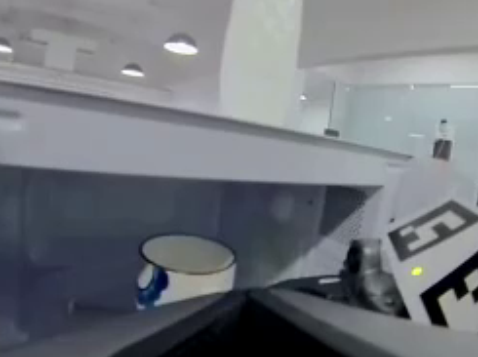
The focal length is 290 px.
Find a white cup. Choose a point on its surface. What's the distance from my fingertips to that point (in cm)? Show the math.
Where the fingertips would meet: pixel (256, 282), depth ≈ 11.0 cm
White cup: pixel (168, 274), depth ≈ 19.6 cm
Ahead = object depth - fingertip depth = 19.6 - 11.0 = 8.6 cm
Right of the fingertips ≈ -5.6 cm
Down from the fingertips ≈ 3.6 cm
Straight-line distance = sqrt(ahead^2 + right^2 + down^2) = sqrt(8.6^2 + (-5.6)^2 + 3.6^2) = 10.9 cm
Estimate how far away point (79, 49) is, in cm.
602.1
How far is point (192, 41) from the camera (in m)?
4.613
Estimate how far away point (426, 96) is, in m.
4.104
